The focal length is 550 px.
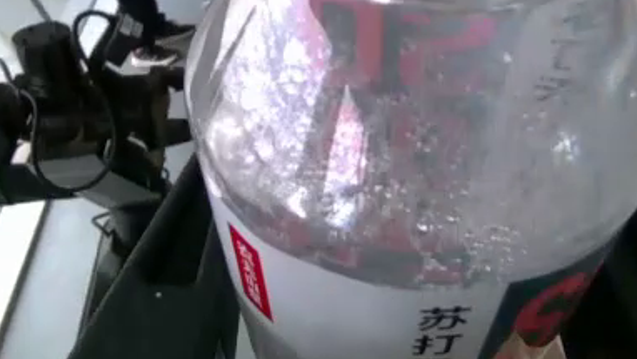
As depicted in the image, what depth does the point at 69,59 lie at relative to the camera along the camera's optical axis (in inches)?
21.44

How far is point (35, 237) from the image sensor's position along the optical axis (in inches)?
79.38

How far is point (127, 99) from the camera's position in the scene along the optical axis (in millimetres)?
589

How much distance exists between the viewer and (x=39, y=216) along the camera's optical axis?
209.6 cm

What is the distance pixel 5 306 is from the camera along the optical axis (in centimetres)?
177.9

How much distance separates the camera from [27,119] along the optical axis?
0.579m

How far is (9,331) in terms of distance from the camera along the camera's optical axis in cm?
172.0

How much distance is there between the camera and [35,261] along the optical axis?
1.928m

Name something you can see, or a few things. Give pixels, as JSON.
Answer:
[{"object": "bottle", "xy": [437, 146]}]

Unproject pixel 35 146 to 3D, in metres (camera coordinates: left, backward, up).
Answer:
(0.292, -0.568, 0.035)
